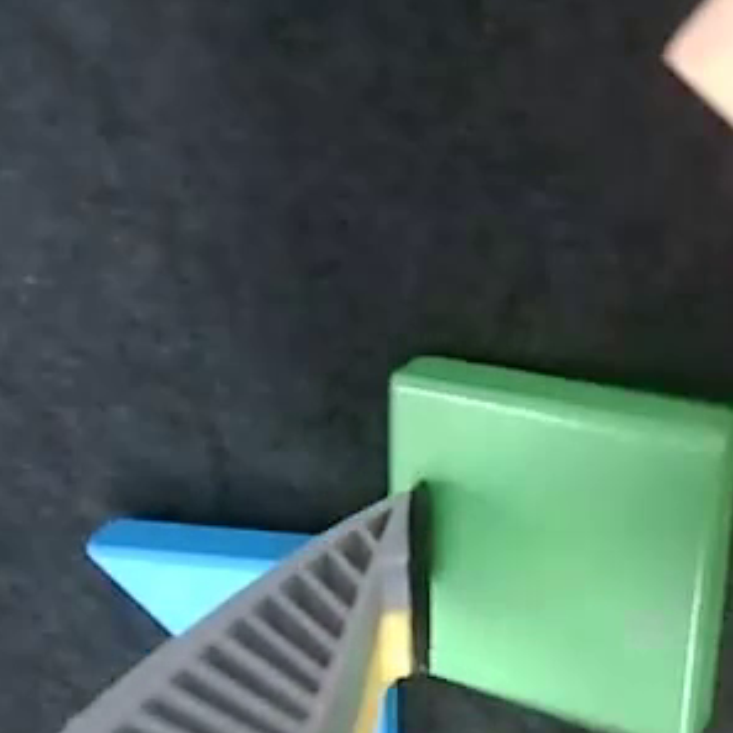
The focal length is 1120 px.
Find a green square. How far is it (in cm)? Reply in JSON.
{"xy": [581, 497], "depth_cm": 10.9}
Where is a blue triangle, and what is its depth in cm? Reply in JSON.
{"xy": [178, 571], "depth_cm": 11.6}
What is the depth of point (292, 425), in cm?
11.3
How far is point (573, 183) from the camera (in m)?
0.10
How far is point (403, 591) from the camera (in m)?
0.11
